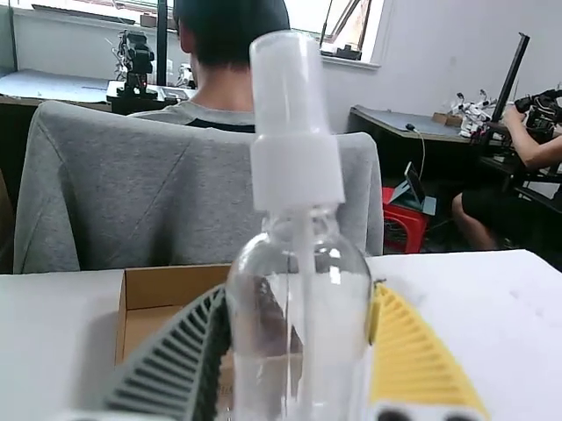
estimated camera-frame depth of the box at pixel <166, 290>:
45.1 cm
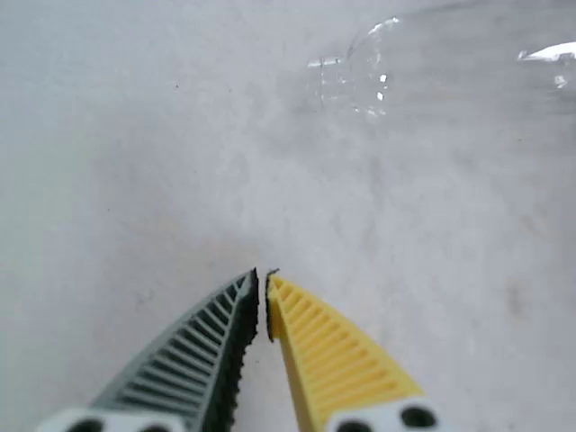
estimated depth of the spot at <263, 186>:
17.5 cm
